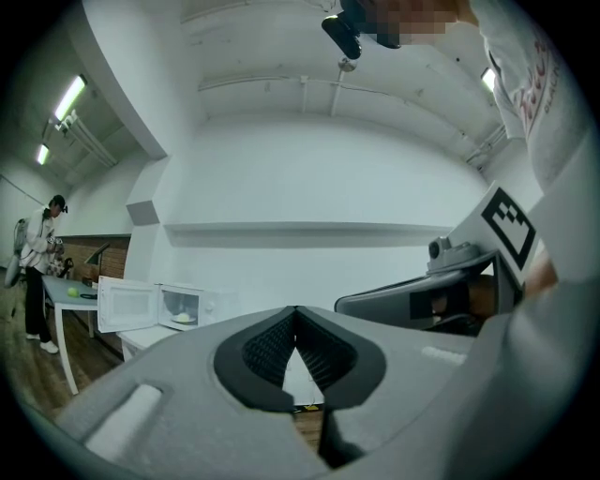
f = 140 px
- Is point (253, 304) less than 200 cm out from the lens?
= yes
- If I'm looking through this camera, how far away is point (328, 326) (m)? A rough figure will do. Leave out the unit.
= 0.07
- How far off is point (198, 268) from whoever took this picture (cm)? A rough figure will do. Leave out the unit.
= 99
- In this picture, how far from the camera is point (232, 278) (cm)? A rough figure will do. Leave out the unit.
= 99
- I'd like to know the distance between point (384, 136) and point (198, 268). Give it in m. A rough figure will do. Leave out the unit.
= 2.55
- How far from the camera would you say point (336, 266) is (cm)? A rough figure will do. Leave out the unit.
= 105
